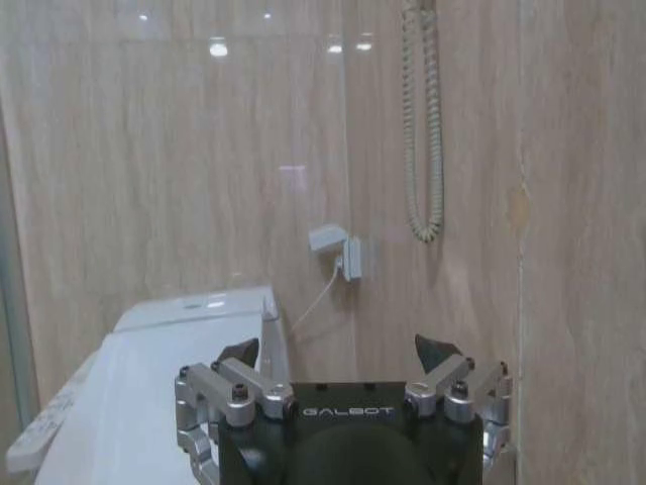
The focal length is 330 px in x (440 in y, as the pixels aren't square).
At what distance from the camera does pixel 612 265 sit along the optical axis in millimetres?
234

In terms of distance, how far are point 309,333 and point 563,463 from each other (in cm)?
83.7

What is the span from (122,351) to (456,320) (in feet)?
2.242

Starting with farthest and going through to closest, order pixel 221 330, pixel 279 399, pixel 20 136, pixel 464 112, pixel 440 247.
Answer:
pixel 20 136 → pixel 221 330 → pixel 440 247 → pixel 464 112 → pixel 279 399

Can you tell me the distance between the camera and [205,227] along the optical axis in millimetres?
1046

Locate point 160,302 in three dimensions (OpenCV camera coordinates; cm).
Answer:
(-46.9, 11.3, 91.7)

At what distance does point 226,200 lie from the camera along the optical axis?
1050 millimetres

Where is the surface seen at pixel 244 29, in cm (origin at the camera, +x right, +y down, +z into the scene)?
(-26.3, -52.4, 103.5)

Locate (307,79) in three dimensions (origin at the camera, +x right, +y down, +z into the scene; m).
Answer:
(-0.065, -0.414, 1.061)

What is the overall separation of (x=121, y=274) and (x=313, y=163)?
2.158 ft

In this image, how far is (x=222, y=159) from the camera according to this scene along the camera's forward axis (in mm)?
1043

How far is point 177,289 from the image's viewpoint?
104.6 cm

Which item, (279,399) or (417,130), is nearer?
(279,399)

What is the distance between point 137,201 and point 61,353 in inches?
16.25

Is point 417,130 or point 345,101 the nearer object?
point 417,130

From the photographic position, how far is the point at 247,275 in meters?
1.069

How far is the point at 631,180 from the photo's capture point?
21.8 cm

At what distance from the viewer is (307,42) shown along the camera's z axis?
3.466 feet

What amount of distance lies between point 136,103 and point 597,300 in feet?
3.804

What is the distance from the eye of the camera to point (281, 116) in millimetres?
1057

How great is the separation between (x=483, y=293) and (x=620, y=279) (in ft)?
0.533

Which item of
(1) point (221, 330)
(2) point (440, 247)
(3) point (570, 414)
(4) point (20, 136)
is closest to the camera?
(3) point (570, 414)

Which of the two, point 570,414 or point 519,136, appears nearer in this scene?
point 570,414
